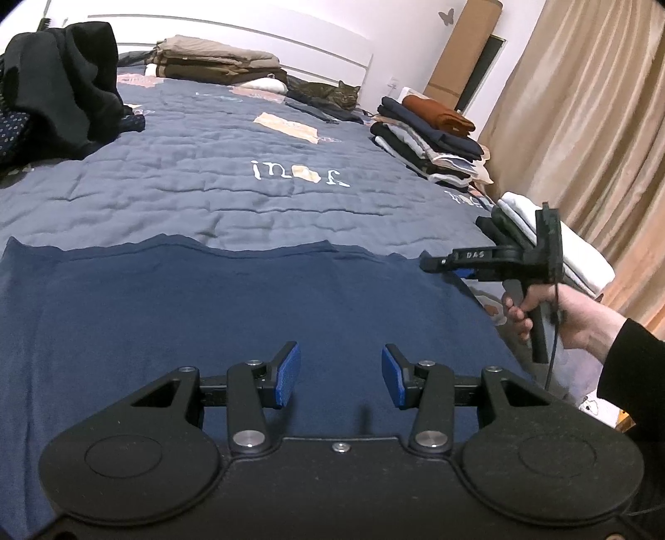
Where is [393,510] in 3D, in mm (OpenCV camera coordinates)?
(9, 41, 42)

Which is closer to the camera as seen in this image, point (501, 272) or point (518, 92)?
point (501, 272)

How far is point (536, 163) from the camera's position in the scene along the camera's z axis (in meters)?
1.417

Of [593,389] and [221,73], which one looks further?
[221,73]

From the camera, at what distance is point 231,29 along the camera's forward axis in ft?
3.889

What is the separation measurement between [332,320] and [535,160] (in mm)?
1730

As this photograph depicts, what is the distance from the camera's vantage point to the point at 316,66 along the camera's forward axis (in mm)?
1561

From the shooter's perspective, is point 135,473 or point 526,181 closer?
point 135,473

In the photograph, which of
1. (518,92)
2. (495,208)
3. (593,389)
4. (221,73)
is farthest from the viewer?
(518,92)

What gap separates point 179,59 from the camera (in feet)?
3.154

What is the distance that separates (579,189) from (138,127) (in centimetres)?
179.7

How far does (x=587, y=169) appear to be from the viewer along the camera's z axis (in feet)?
3.828

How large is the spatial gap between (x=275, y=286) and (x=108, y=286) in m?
0.142

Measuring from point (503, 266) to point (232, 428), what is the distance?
13.41 inches

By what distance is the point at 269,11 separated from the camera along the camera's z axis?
120.7cm

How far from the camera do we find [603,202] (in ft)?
3.653

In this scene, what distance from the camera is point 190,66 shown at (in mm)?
1002

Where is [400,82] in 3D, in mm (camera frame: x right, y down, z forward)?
(426, -1383, 1918)

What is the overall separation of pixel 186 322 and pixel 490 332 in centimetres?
31.5

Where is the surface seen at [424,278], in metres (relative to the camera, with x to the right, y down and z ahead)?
(0.105, 0.005, 0.384)

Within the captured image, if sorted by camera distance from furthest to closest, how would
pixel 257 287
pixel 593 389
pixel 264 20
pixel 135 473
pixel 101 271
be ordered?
pixel 264 20 → pixel 593 389 → pixel 257 287 → pixel 101 271 → pixel 135 473

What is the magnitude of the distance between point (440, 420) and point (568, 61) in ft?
6.791

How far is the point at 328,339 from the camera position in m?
0.244
